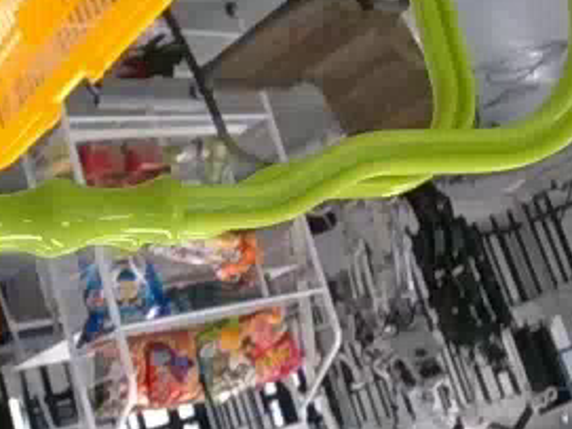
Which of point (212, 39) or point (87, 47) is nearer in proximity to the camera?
point (87, 47)

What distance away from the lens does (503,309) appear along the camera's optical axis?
489.0 cm

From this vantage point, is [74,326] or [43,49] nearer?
[43,49]

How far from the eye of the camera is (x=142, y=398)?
2.16 metres

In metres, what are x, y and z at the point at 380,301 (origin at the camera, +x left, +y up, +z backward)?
(-0.457, -0.430, -4.168)

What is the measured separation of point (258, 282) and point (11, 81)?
181.5 cm

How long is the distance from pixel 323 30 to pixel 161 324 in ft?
2.66

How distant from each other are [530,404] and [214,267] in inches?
120.86

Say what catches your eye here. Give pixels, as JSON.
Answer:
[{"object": "ribbed green handles", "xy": [41, 220]}]

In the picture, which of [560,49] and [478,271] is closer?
[560,49]

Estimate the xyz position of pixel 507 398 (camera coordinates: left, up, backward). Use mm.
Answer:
(-1233, -1039, -4810)

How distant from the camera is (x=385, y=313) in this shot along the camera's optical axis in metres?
4.12

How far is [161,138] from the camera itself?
7.740 feet

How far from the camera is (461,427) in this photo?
4.16 metres

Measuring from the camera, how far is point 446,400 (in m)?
4.35

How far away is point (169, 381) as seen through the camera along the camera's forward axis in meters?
2.21

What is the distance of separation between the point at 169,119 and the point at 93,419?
33.47 inches

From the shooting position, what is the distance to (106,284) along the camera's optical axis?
1960mm
